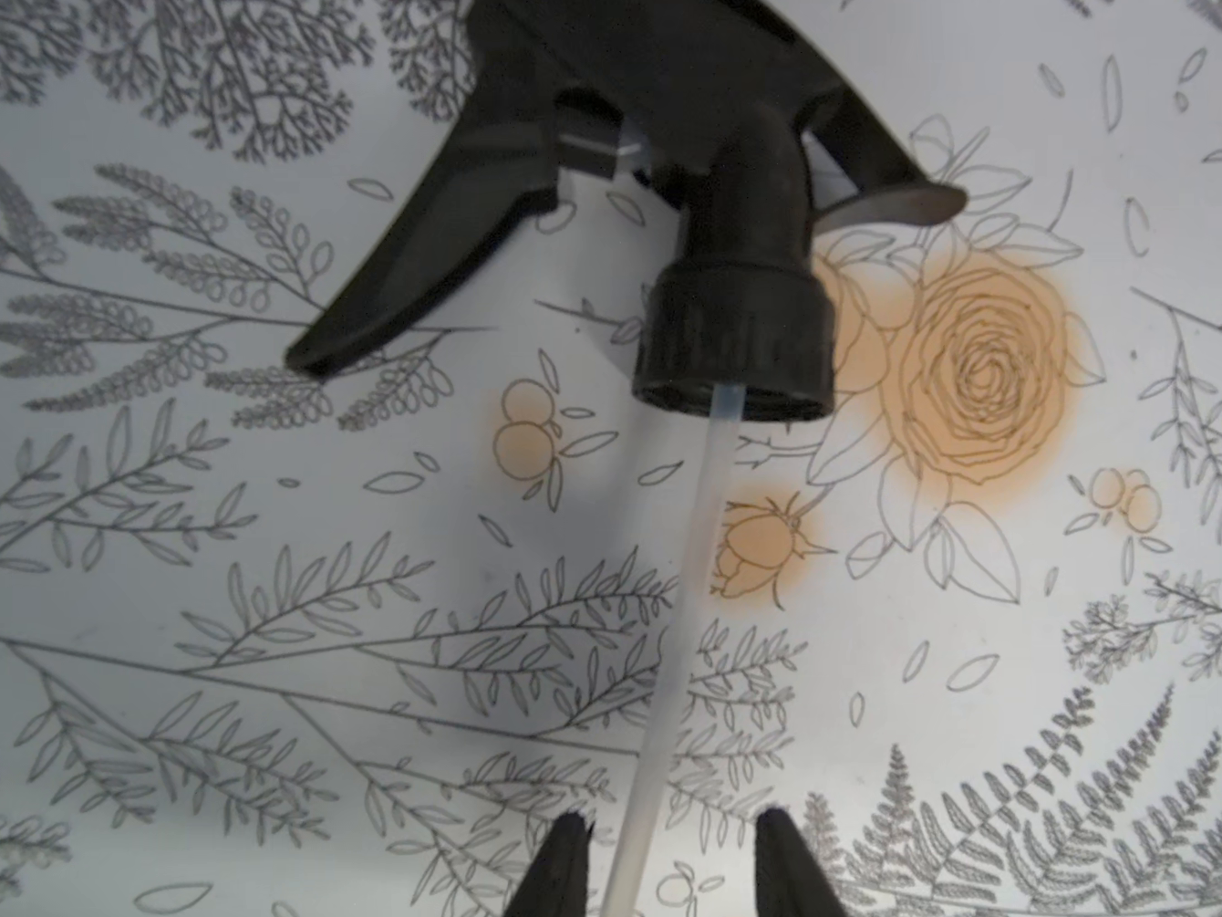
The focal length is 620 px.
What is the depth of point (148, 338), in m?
0.10
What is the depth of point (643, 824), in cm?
11.8
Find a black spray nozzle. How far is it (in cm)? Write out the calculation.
Location: (734, 325)
Edges: (734, 132), (734, 387)
Size in the image = 387 − 132 = 255 px
Real size ≈ 3.6 cm
Depth = focal length × real size / size in the image = 620 × 3.6 / 255 = 8.8 cm
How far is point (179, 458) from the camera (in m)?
0.10
